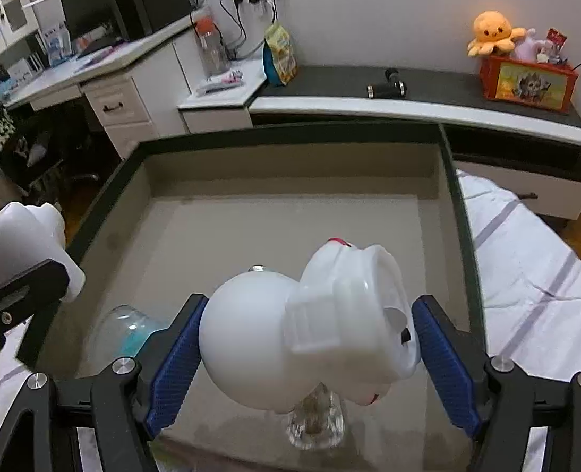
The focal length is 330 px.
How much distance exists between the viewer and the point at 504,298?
180 millimetres

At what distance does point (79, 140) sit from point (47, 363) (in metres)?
1.814

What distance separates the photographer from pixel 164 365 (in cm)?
7.8

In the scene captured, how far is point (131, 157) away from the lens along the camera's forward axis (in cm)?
28.4

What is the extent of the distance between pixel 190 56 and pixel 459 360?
136.7 centimetres

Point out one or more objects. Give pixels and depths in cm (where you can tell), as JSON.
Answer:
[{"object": "big grey open box", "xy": [454, 192], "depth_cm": 18.7}, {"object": "white round plastic toy", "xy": [306, 343], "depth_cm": 7.5}, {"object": "small glass bottle", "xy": [316, 420]}, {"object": "bed", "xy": [539, 276], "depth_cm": 18.0}]

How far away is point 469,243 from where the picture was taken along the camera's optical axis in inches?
6.04

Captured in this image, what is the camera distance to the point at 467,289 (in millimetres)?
151

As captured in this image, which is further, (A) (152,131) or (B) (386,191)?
(A) (152,131)

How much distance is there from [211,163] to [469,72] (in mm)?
1166

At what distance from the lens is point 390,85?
93.1 cm

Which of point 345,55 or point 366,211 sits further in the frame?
point 345,55

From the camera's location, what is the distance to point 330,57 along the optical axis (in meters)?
1.168

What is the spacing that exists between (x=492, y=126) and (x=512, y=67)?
0.235 m

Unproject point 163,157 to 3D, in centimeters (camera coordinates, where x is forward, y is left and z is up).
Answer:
(29.8, 12.5, 7.5)

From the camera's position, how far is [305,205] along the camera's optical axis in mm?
269

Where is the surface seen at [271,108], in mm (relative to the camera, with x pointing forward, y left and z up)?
(1031, 68, 421)

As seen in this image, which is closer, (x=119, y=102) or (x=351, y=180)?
(x=351, y=180)
